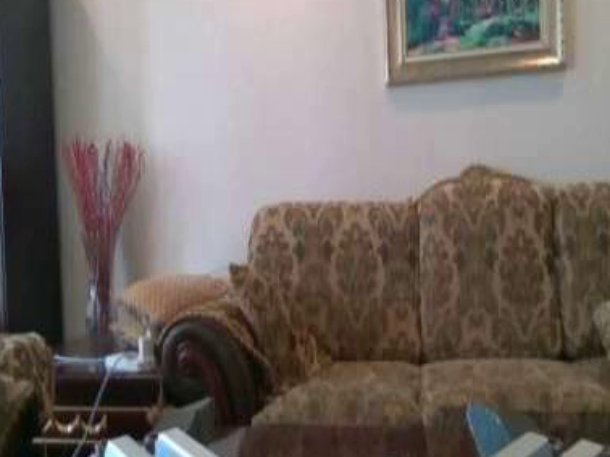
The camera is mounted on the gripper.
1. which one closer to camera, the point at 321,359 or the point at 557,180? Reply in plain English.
Of the two, the point at 321,359 and the point at 557,180, the one nearest the camera is the point at 321,359.
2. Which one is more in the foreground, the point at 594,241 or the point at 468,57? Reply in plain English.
Comparing the point at 594,241 with the point at 468,57, the nearer to the camera is the point at 594,241.
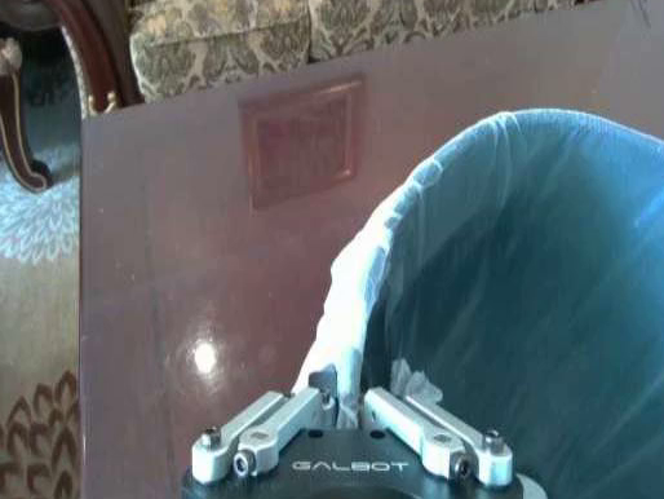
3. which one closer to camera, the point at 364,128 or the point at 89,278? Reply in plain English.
Of the two, the point at 364,128 and the point at 89,278, the one nearest the camera is the point at 89,278.
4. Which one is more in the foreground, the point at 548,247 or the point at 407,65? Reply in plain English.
Comparing the point at 548,247 with the point at 407,65, the nearer to the camera is the point at 548,247.
